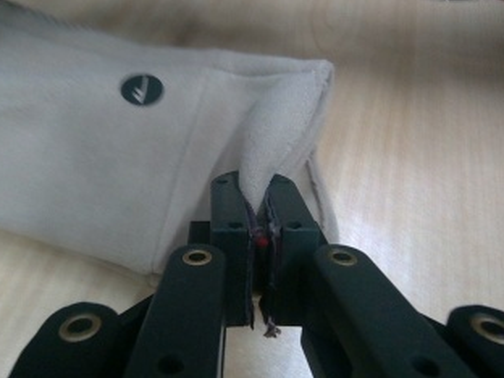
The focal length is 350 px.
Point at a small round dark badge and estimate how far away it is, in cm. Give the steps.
Position in the image: (141, 88)
Opposite edges: (121, 90), (162, 90)
Apparent size = 162 - 121 = 41 px
Real size ≈ 1.9 cm
Distance from the camera = focal length × real size / apparent size = 350 × 1.9 / 41 = 16.2 cm
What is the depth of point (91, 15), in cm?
19.6
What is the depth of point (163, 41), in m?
0.189
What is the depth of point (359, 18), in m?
0.204
